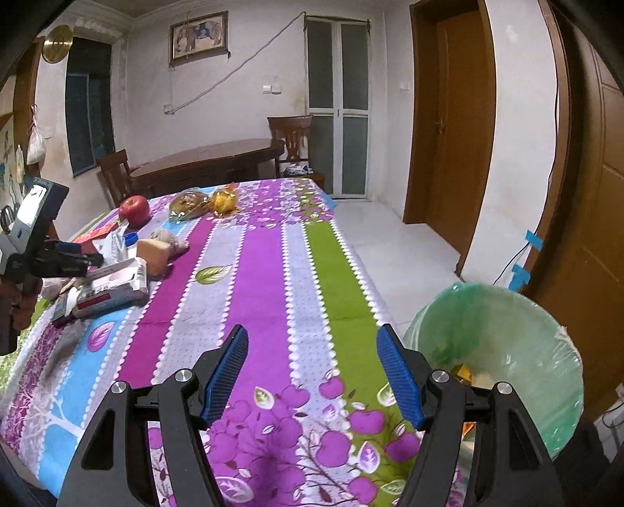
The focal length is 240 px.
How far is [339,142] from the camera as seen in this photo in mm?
2325

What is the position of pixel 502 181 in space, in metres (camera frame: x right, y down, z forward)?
(1.054, -0.469, 0.956)

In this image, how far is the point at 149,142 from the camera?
72.86 inches

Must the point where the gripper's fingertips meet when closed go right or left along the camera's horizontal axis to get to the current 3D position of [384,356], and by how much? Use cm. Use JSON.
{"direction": "right", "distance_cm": 3.2}

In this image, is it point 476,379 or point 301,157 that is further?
point 301,157

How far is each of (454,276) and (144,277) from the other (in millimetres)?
1725

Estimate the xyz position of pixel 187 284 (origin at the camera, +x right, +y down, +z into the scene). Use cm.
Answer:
(-15.1, 2.2, 26.3)

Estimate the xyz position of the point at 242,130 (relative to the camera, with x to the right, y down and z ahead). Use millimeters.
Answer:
(-688, -1348, 2031)

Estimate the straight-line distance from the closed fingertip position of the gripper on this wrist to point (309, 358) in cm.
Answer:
6.5

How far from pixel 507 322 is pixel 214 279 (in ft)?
1.349

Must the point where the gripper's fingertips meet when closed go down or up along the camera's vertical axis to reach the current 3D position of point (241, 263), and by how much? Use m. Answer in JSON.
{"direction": "up", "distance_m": 0.041}

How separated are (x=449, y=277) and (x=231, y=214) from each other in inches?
60.13

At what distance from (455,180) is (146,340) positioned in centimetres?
209.1

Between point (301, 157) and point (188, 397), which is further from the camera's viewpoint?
point (301, 157)

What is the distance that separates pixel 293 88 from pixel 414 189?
1537 millimetres

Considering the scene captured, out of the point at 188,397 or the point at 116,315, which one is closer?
the point at 188,397

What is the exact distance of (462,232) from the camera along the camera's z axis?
163.5 cm

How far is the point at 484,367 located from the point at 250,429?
37.1 centimetres

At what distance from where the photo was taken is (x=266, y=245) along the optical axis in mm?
336

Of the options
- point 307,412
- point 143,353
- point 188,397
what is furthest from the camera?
point 143,353

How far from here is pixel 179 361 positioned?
0.570 feet

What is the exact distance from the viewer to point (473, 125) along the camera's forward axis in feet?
4.021

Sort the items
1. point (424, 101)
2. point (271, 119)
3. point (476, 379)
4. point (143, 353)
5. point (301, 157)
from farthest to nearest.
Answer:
point (301, 157) > point (271, 119) > point (424, 101) > point (476, 379) > point (143, 353)

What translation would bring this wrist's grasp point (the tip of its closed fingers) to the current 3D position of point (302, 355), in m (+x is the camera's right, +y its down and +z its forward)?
(-0.008, 0.035, 0.057)

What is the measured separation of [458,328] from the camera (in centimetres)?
29.3

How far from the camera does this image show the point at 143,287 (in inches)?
9.13

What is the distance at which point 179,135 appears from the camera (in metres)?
1.911
